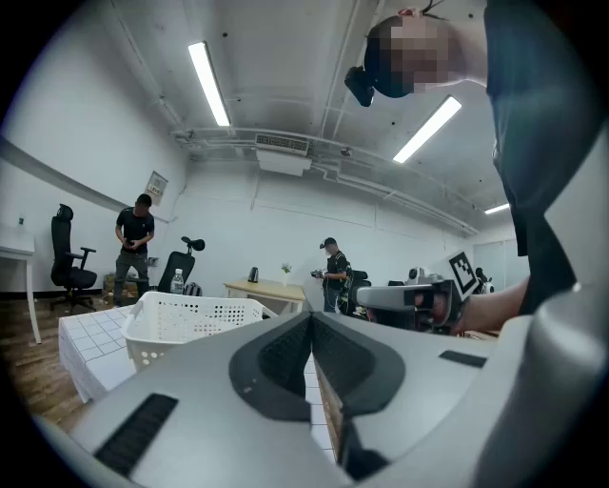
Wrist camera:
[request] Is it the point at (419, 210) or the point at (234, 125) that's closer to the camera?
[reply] point at (234, 125)
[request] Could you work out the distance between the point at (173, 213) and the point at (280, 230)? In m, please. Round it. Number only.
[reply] 2.4
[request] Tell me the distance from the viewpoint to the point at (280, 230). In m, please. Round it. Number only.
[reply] 2.7
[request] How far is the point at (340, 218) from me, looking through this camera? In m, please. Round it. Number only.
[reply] 2.8
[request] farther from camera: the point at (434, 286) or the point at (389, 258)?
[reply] point at (389, 258)
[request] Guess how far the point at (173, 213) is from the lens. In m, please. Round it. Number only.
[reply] 2.4
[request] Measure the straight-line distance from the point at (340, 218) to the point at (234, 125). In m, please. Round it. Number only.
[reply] 2.8
